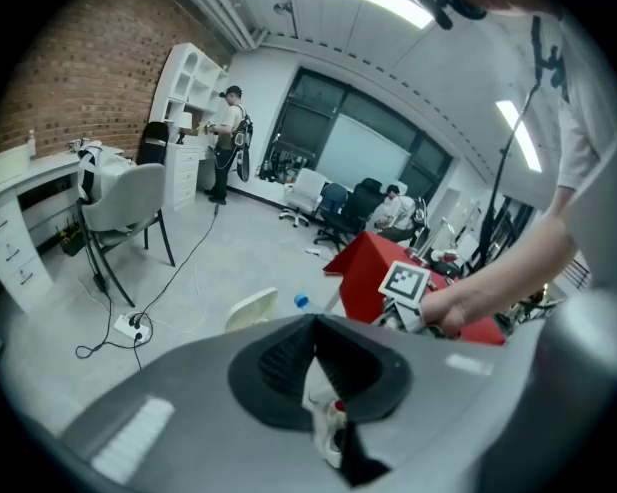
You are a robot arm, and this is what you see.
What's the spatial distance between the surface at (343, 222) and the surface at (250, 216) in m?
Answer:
1.28 m
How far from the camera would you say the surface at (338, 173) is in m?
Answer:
2.60 m
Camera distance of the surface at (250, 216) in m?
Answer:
2.01 m
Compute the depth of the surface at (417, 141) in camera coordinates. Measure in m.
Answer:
2.22 m
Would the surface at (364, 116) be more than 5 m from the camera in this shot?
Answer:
nope
